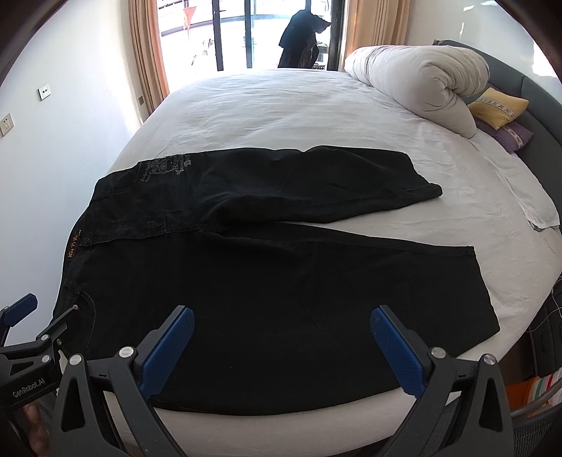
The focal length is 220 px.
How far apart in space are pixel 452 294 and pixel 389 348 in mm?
298

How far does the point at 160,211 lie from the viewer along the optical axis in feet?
1.017

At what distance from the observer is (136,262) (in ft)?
0.856

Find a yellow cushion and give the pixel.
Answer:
(498, 107)

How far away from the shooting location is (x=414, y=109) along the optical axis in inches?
30.53

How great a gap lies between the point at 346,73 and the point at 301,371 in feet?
5.944

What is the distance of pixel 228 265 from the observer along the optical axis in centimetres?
27.6

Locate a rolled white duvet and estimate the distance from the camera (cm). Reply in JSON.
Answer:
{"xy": [417, 88], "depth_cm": 66.1}

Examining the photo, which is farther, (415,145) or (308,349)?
(415,145)

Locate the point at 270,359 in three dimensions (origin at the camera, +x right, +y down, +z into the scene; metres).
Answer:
(-0.013, 0.130, 0.219)

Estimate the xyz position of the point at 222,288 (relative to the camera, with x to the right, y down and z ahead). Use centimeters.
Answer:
(-7.4, 5.6, 26.1)

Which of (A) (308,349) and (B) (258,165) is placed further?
(B) (258,165)

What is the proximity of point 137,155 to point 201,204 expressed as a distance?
0.988 ft

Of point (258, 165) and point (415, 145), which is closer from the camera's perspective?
point (258, 165)

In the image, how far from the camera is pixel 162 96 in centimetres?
162.0

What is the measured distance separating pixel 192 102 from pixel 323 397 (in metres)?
0.935

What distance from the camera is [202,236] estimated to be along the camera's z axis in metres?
0.287

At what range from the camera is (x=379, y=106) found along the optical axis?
0.759 meters

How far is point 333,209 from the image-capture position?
0.354 meters
